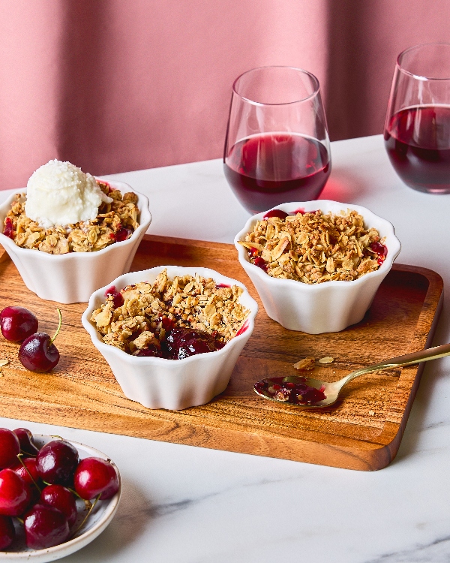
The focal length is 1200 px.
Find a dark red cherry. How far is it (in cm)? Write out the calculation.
Position in the image: (40, 350)
Edges: (28, 368), (60, 311)
Span in pixels = √((60 - 28)² + (368 - 311)²) = 65 px
Actual span ≈ 4.2 cm
Depth = focal length × actual span / span in pixels = 1200 × 4.2 / 65 = 77.5 cm
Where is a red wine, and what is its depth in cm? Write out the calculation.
Position in the image: (277, 170)
Edges: (225, 176), (330, 163)
Span in pixels = √((330 - 225)² + (176 - 163)²) = 106 px
Actual span ≈ 7.8 cm
Depth = focal length × actual span / span in pixels = 1200 × 7.8 / 106 = 88.3 cm
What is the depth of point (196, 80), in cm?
110.8
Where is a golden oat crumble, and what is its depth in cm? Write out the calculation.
Position in the image: (169, 307)
Edges: (92, 320), (241, 304)
Span in pixels = √((241 - 92)² + (320 - 304)²) = 150 px
Actual span ≈ 9.5 cm
Depth = focal length × actual span / span in pixels = 1200 × 9.5 / 150 = 76.0 cm
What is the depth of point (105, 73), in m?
1.087
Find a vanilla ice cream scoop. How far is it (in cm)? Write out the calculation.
Position in the image: (62, 195)
Edges: (26, 194), (110, 197)
Span in pixels = √((110 - 26)² + (197 - 194)²) = 84 px
Actual span ≈ 5.8 cm
Depth = focal length × actual span / span in pixels = 1200 × 5.8 / 84 = 82.9 cm
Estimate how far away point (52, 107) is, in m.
1.092
